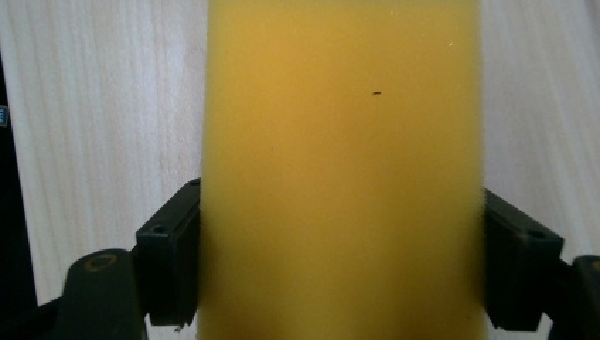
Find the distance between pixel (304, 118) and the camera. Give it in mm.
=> about 63 mm
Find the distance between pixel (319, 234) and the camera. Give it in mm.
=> about 62 mm
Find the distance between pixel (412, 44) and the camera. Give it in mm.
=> about 64 mm
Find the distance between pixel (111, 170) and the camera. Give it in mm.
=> about 112 mm
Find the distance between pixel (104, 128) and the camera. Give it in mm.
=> about 113 mm
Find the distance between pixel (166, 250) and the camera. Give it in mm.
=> about 61 mm
